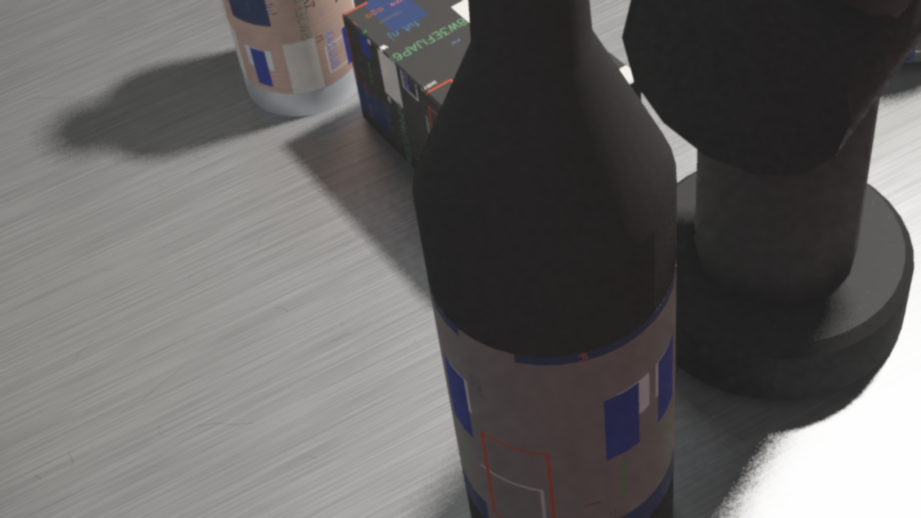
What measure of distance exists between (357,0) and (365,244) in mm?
171

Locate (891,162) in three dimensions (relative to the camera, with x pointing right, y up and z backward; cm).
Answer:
(19.2, 4.3, -67.5)

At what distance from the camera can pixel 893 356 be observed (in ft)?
1.990

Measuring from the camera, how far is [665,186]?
420mm

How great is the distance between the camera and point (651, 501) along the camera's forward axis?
519 mm

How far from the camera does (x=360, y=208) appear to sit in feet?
2.262

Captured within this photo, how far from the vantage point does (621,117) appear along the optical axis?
1.319 ft

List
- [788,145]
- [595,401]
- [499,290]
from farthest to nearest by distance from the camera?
1. [788,145]
2. [595,401]
3. [499,290]

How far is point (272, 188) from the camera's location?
70.3 centimetres

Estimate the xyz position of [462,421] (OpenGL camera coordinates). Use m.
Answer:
(0.001, -0.053, -0.493)

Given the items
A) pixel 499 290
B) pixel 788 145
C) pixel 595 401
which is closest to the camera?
pixel 499 290

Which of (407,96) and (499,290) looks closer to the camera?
(499,290)

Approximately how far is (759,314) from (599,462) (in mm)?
132

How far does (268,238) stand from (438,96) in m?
0.108

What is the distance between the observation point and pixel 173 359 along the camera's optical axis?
64.3 centimetres

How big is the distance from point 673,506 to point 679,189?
13.6 cm

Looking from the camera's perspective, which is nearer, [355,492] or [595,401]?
[595,401]

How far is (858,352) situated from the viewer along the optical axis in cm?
58.1

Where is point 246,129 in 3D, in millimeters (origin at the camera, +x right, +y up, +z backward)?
(-104, 63, -731)

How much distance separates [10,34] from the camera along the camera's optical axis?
2.615 ft

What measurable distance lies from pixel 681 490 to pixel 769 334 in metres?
0.068

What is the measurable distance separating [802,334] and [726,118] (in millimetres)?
112
